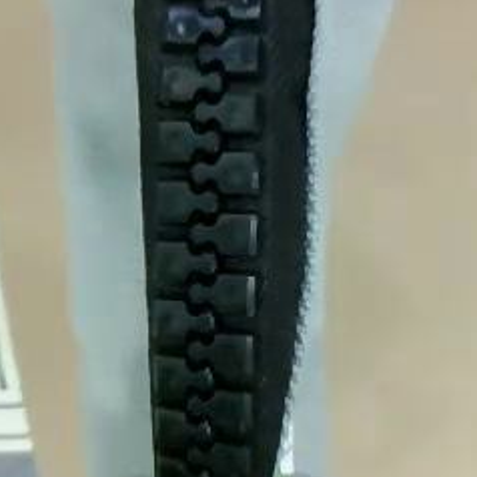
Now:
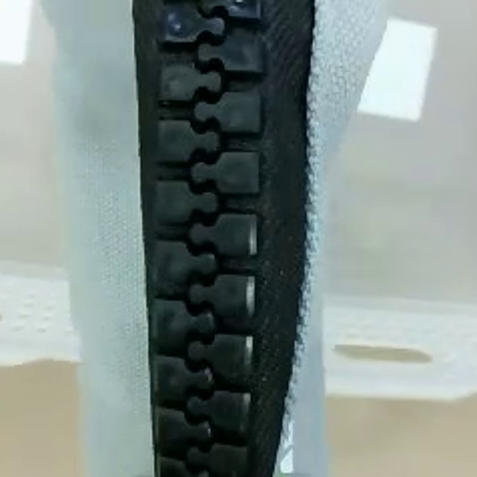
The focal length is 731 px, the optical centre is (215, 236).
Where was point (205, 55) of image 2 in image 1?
moved
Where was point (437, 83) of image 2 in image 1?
out of view
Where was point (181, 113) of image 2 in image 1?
moved
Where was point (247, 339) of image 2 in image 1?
moved
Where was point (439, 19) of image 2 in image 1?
out of view
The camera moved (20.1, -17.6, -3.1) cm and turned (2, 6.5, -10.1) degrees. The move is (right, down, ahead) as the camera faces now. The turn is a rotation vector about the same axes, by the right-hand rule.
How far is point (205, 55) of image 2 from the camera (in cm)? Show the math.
Same point in image 1: it moved, so can't triangulate
Depth ≈ 9.1 cm
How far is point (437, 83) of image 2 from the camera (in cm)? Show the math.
Same point in image 1: out of view, so can't triangulate
Depth ≈ 37.1 cm
